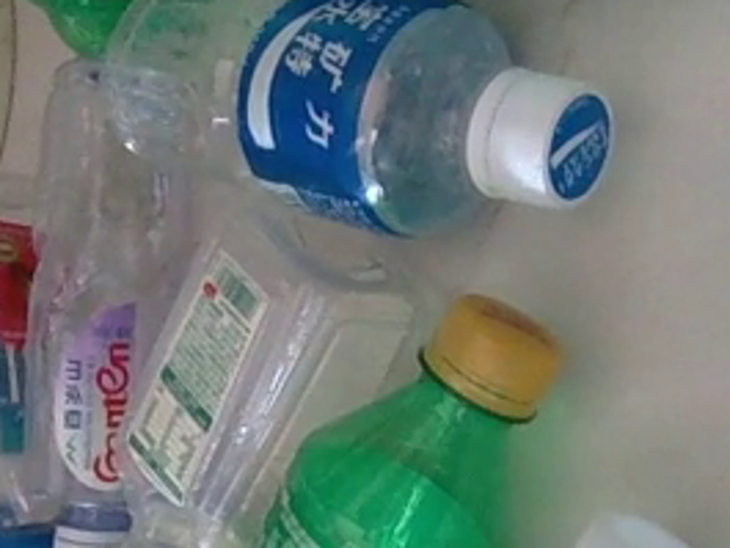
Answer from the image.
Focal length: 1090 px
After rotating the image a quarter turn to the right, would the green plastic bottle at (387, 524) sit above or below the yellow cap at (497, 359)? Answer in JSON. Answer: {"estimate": "above"}
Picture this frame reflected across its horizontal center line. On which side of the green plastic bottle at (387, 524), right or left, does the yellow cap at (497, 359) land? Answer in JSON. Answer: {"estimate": "right"}
